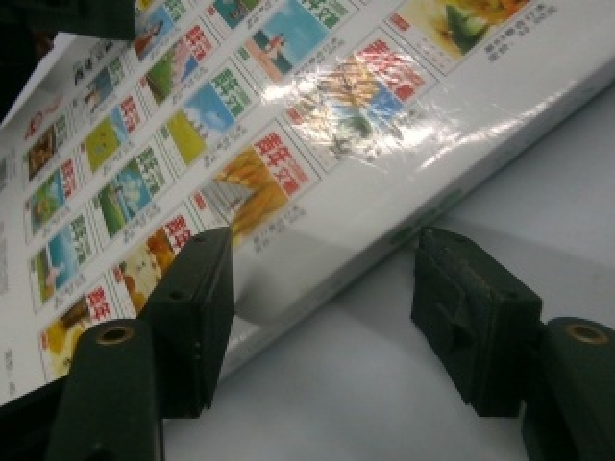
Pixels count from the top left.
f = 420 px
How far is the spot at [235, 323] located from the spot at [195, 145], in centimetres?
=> Close to 6.8 cm.
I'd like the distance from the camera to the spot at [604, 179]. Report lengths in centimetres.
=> 9.8 cm, roughly.
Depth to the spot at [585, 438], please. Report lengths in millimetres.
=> I'd estimate 52 mm.
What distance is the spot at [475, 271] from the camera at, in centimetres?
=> 7.2 cm or so.
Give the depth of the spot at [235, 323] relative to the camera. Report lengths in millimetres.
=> It's 100 mm away.
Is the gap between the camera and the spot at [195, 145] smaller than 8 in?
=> Yes
